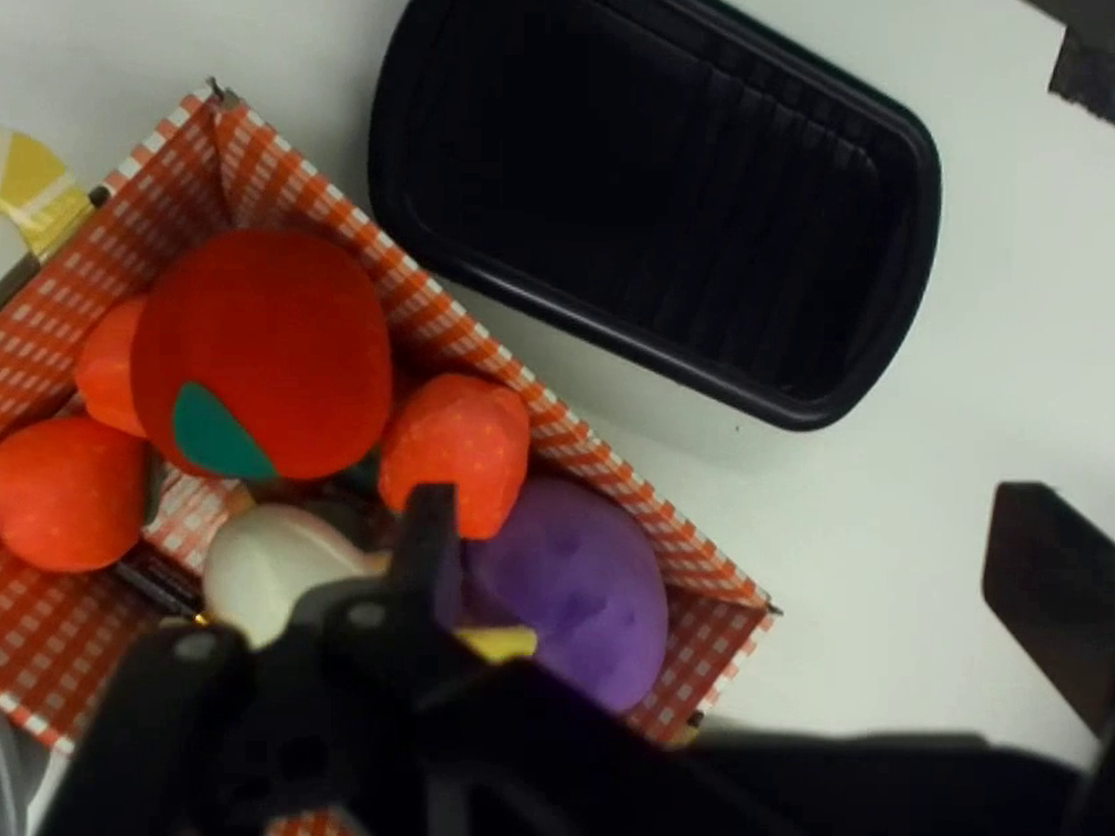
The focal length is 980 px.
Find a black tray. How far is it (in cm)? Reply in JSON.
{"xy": [660, 173], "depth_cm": 43.5}
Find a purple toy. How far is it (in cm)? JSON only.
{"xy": [591, 600], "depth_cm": 32.1}
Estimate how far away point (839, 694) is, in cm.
47.1
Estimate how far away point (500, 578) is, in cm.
32.6
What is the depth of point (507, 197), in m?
0.418
